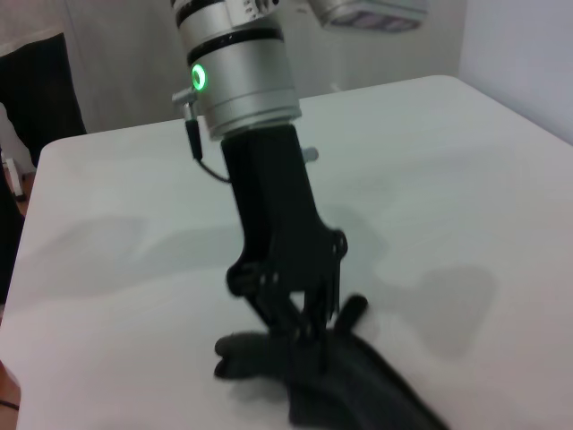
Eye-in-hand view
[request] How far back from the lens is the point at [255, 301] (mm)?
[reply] approx. 312 mm
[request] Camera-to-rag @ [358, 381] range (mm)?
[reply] approx. 301 mm
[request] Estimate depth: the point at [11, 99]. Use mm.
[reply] approx. 1193 mm
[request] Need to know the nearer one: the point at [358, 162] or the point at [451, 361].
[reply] the point at [451, 361]
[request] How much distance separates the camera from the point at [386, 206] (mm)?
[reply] approx. 534 mm
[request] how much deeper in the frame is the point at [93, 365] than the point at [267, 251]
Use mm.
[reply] approx. 76 mm
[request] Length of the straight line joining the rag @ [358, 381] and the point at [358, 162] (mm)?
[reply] approx. 346 mm
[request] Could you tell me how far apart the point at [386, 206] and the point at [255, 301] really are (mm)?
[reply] approx. 256 mm
